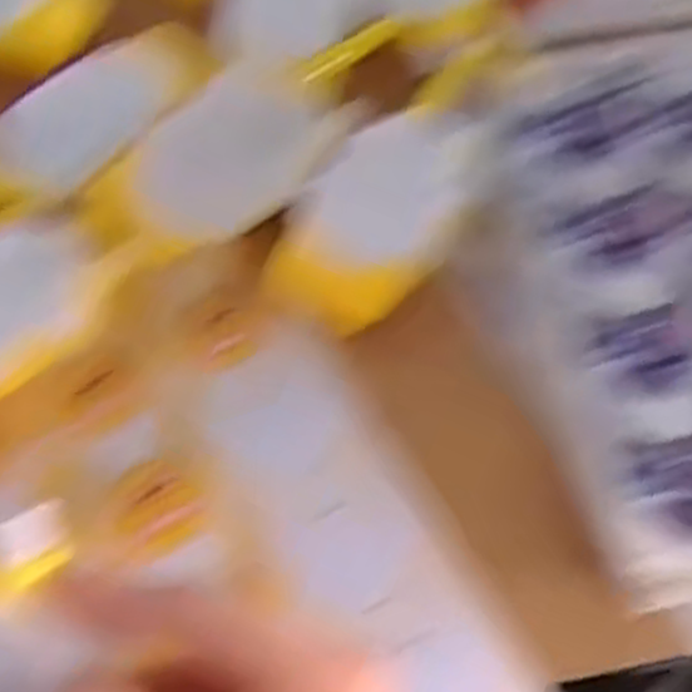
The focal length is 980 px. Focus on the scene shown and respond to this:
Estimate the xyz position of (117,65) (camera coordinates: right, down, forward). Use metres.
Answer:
(-0.111, -0.136, 0.468)

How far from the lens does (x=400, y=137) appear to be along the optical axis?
47.1 centimetres

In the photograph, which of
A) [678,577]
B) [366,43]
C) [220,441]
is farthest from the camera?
[366,43]

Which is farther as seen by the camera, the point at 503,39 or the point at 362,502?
the point at 503,39

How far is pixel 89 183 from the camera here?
45.0 cm

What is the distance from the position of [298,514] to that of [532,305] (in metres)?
0.14

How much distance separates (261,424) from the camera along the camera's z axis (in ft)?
1.41

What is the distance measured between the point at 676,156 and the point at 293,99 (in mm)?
186

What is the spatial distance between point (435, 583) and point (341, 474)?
5.8 centimetres

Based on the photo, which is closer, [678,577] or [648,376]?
[678,577]

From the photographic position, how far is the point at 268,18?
48.9 centimetres

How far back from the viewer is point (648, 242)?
1.486 feet

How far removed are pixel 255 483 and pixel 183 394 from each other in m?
0.06

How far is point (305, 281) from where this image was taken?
440mm

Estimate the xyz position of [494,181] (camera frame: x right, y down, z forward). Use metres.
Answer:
(0.071, -0.079, 0.468)

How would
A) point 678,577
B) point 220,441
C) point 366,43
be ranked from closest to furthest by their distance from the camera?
point 678,577
point 220,441
point 366,43

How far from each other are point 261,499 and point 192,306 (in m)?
0.10

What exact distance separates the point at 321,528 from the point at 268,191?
155mm

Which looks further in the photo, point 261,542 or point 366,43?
point 366,43

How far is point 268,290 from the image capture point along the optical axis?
1.469ft

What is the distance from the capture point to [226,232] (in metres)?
0.45

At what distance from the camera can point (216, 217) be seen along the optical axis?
0.45m

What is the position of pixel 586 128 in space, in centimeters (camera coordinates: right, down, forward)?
(11.9, -10.8, 48.5)
